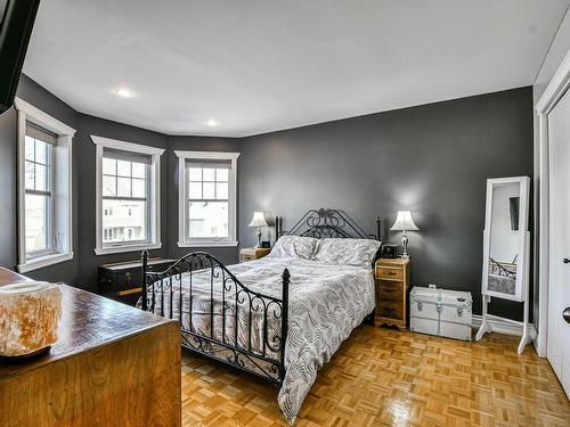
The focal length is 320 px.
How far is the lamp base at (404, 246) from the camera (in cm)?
381.6
